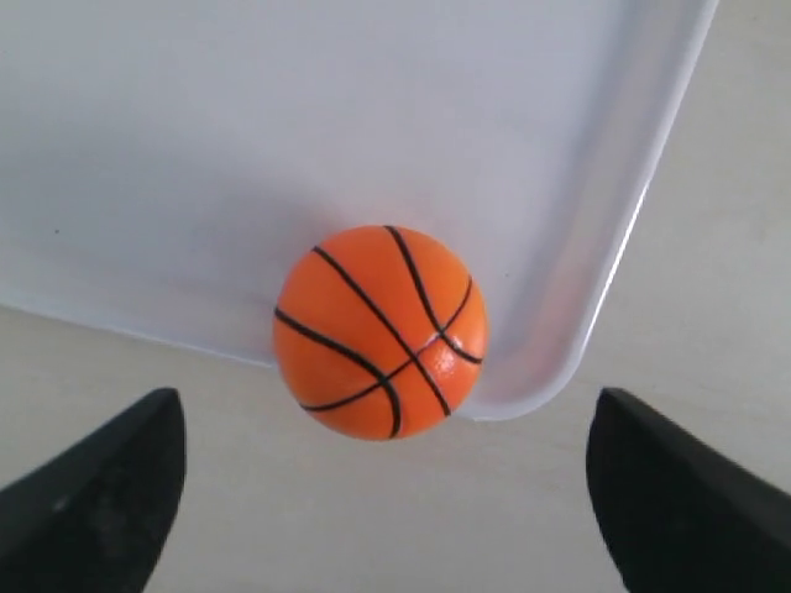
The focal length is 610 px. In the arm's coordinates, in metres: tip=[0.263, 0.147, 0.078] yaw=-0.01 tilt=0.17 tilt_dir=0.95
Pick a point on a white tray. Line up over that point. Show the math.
White tray: at (188, 142)
Spot straight below the gripper: (379, 383)
Offset right in the image ≈ -0.054 m
Offset up in the image ≈ 0.054 m
Image right, in the arm's axes = (cos(yaw), sin(yaw)) = (cos(-0.01), sin(-0.01)) = (1.000, -0.010)
Image up, in the arm's axes = (-sin(yaw), cos(yaw)) = (0.010, 1.000)
Move = offset right × image right + offset up × image up = -0.054 × (1.000, -0.010) + 0.054 × (0.010, 1.000) = (-0.053, 0.055) m
Target = tip + move = (0.263, 0.147) + (-0.053, 0.055) = (0.210, 0.202) m
Distance to move = √((-0.053)² + 0.055²) = 0.076 m
Lined up before moving (within 0.02 m)? 0.076 ≥ 0.02, so no
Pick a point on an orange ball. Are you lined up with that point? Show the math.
Orange ball: at (380, 332)
Spot straight below the gripper: (379, 383)
Offset right in the image ≈ 0.000 m
Offset up in the image ≈ 0.012 m
Image right, in the arm's axes = (cos(yaw), sin(yaw)) = (cos(-0.01), sin(-0.01)) = (1.000, -0.010)
Image up, in the arm's axes = (-sin(yaw), cos(yaw)) = (0.010, 1.000)
Move = offset right × image right + offset up × image up = 0.000 × (1.000, -0.010) + 0.012 × (0.010, 1.000) = (0.000, 0.012) m
Target = tip + move = (0.263, 0.147) + (0.000, 0.012) = (0.263, 0.159) m
Distance to move = √(0.000² + 0.012²) = 0.012 m
Lined up (within 0.02 m)? 0.012 < 0.02, so yes
